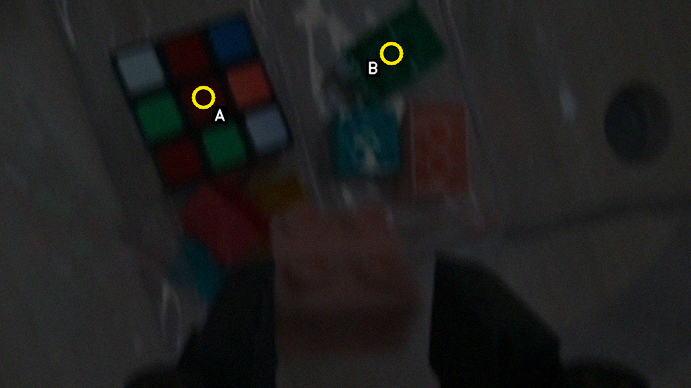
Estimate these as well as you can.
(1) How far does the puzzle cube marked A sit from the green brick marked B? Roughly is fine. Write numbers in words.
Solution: Ten centimetres
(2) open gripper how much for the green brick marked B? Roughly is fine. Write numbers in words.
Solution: Three centimetres
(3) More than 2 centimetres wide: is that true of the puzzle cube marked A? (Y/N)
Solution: Y
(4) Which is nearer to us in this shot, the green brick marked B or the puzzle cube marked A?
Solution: The puzzle cube
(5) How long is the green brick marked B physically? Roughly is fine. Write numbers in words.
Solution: Five centimetres
